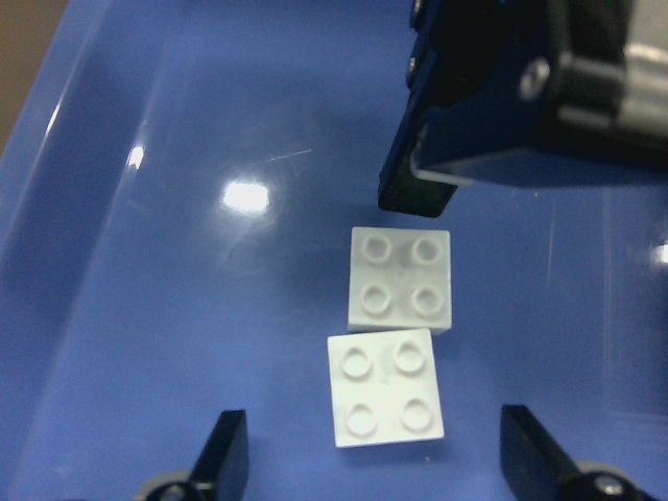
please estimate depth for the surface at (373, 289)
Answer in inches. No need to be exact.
6 inches from the camera.
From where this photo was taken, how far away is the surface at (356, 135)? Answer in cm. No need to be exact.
19 centimetres from the camera.
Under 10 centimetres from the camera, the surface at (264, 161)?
No.
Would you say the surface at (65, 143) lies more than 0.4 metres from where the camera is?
No.
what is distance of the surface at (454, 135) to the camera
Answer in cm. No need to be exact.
Its depth is about 9 centimetres.
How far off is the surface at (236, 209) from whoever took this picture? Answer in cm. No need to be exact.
Around 18 centimetres.
